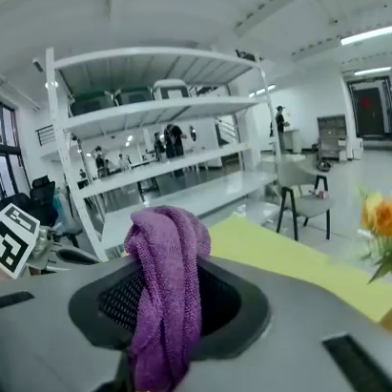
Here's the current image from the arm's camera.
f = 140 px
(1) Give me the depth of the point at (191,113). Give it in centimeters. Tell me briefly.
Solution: The point at (191,113) appears at a camera distance of 134.8 cm.
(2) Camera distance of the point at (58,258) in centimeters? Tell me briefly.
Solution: Relative to the camera, the point at (58,258) sits at a depth of 15.2 cm.
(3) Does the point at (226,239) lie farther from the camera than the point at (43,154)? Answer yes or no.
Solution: No.
